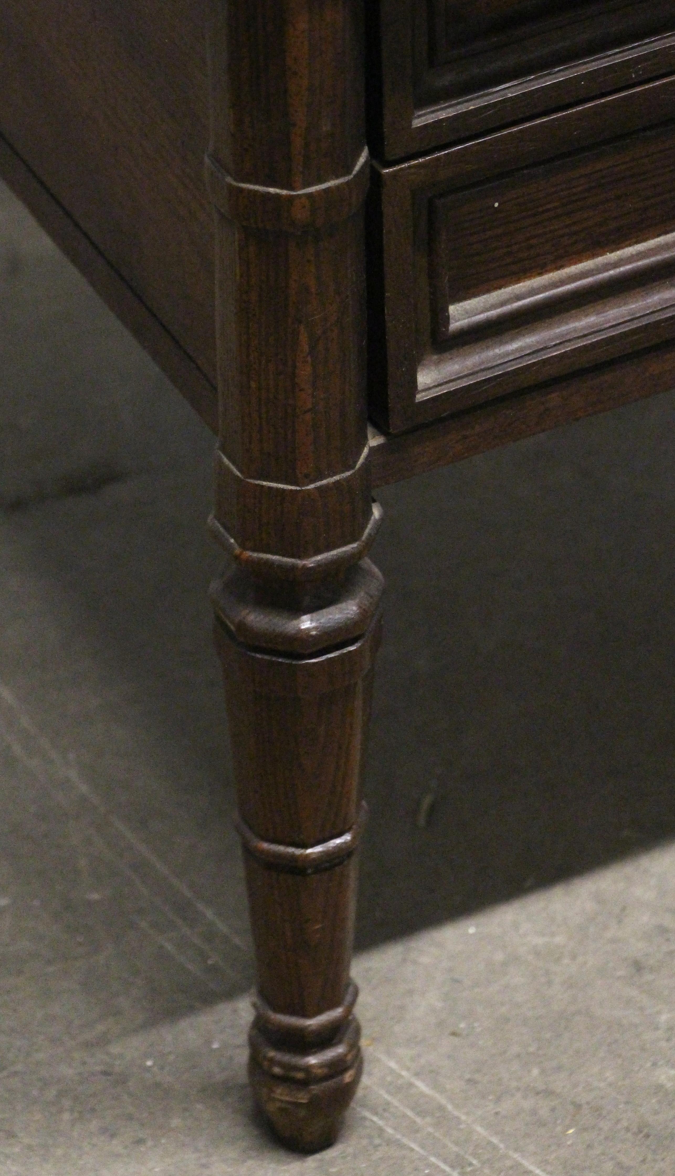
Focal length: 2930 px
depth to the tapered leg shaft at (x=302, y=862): 109.6 centimetres
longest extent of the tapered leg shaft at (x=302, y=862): 22.0 centimetres
